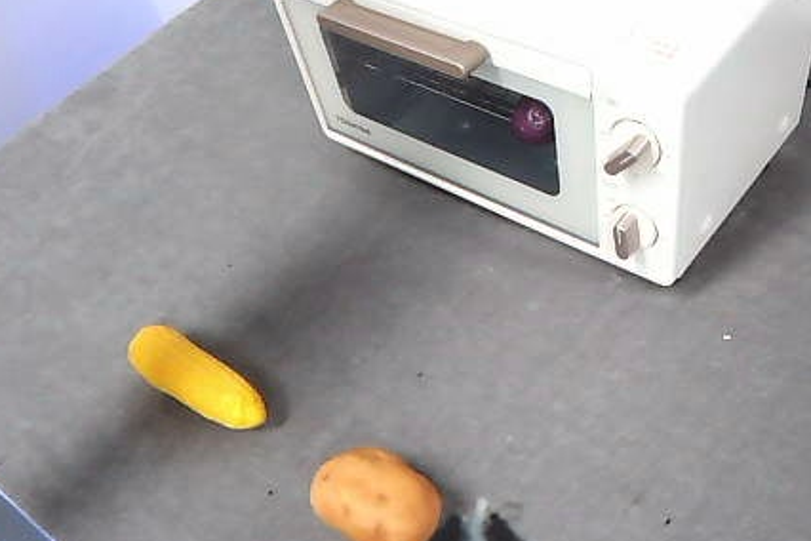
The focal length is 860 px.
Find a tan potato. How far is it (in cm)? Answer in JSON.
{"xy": [368, 494], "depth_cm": 54.4}
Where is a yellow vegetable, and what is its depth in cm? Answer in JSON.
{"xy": [164, 357], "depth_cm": 65.3}
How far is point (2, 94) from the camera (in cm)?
147.2
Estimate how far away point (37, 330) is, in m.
0.731
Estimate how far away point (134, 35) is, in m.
1.596
